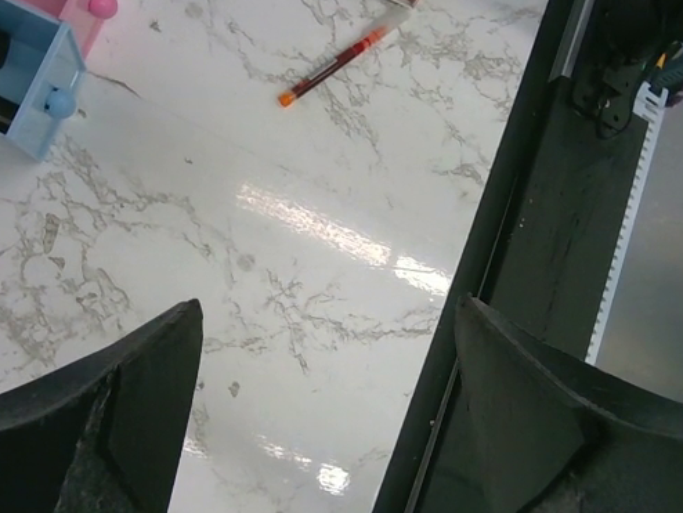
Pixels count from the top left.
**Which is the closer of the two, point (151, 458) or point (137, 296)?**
point (151, 458)

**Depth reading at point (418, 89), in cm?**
46.6 cm

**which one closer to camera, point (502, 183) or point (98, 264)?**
point (98, 264)

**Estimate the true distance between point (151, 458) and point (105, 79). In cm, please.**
34.4 cm

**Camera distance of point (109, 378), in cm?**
9.1 cm

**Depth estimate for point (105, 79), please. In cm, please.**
37.9 cm

